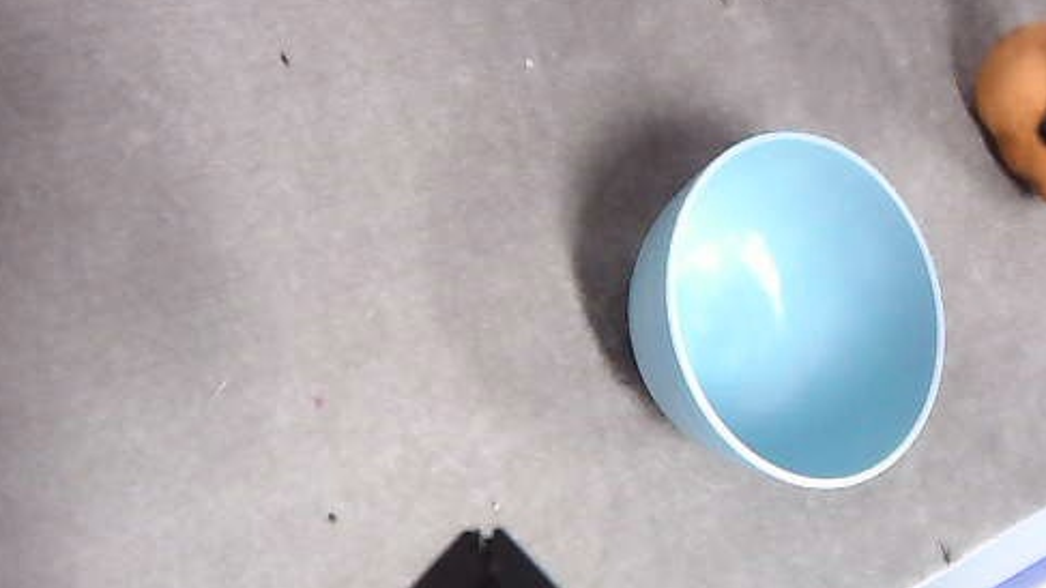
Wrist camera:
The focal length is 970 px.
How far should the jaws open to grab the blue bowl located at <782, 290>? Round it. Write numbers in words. Twelve centimetres.
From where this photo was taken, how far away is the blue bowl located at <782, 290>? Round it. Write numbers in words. Thirty-nine centimetres.
